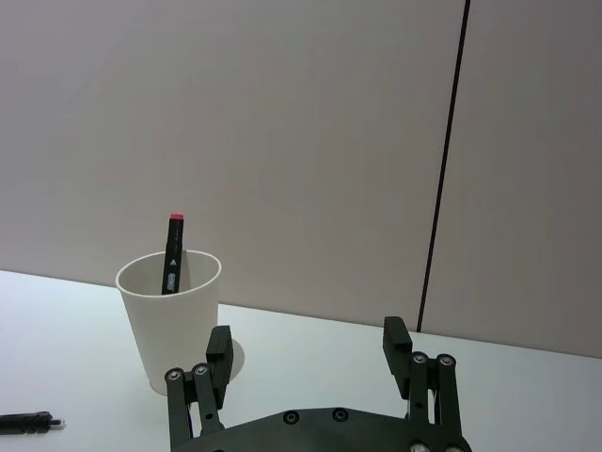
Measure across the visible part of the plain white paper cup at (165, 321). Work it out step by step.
True span ≈ 7.2 cm
Edge pixels: (134, 332), (217, 304)
Span in the image = √((217 − 134)² + (332 − 304)²) = 88 px
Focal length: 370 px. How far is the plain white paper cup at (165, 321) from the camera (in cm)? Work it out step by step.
Distance = focal length × true span ÷ span in the image = 370 × 7.2 ÷ 88 = 30.3 cm
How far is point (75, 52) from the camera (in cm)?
41.0
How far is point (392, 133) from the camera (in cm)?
36.4
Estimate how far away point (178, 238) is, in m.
0.354
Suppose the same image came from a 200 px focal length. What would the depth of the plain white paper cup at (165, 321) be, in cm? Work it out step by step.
Distance = focal length × true span ÷ span in the image = 200 × 7.2 ÷ 88 = 16.4 cm
